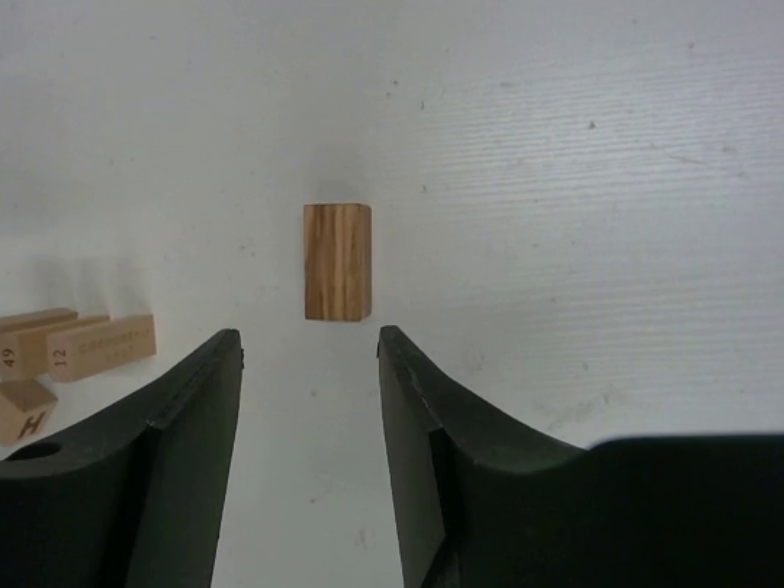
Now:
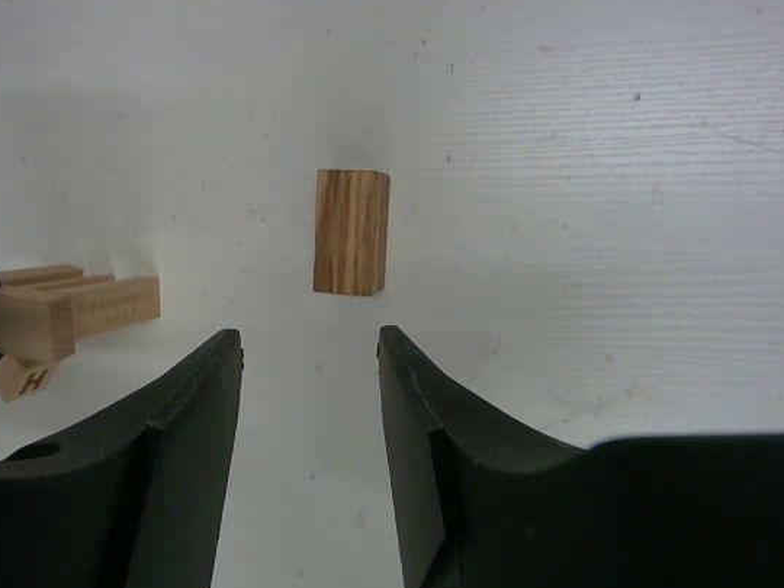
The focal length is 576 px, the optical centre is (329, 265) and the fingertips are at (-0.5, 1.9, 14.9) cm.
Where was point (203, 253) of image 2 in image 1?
[197, 289]
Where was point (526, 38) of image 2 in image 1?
[488, 76]
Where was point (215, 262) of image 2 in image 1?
[208, 297]
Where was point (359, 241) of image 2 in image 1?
[346, 269]
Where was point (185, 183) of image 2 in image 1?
[175, 224]
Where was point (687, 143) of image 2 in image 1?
[639, 164]
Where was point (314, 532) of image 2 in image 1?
[317, 554]
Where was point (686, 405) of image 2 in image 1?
[659, 406]
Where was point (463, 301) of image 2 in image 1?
[447, 320]
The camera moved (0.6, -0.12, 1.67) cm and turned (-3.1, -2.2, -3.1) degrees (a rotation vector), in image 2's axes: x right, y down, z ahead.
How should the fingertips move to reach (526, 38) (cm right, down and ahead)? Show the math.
In image 1: (488, 76)
Lens distortion: small, but there's too little parallax to triangulate reliably
Depth: about 26.8 cm
Right of the camera = (x - centre x) * depth / focal length = (526 - 329) * 26.8 / 576 = 9.2 cm
Down from the camera = (y - centre y) * depth / focal length = (38 - 265) * 26.8 / 576 = -10.6 cm
Offset = (right, down, depth) - fingertips = (9.2, -10.6, 26.8) - (-0.5, 1.9, 14.9) = (9.7, -12.5, 11.9) cm
Between the fingers? no
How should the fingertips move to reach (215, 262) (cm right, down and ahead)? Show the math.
In image 1: (208, 297)
Lens distortion: small
Without the rotation = (208, 297) rotated by (3.1, 2.2, 3.1) degrees = (230, 260)
Disparity in x = 230 - 215 = 15 px
Pixels from centre = 230 - 329 = -99 px
Depth = (focal length * move right - pixels from centre * move ahead) / disparity = (576 * 0.6 - (-99) * 1.67) / 15 = (345.6 - (-165.33)) / 15 = 510.93 / 15 = 34.1 cm
Right of the camera = (x - centre x) * depth / focal length = (215 - 329) * 34.1 / 576 = -6.7 cm
Down from the camera = (y - centre y) * depth / focal length = (262 - 265) * 34.1 / 576 = -0.2 cm
Offset = (right, down, depth) - fingertips = (-6.7, -0.2, 34.1) - (-0.5, 1.9, 14.9) = (-6.2, -2.1, 19.2) cm
Between the fingers? no
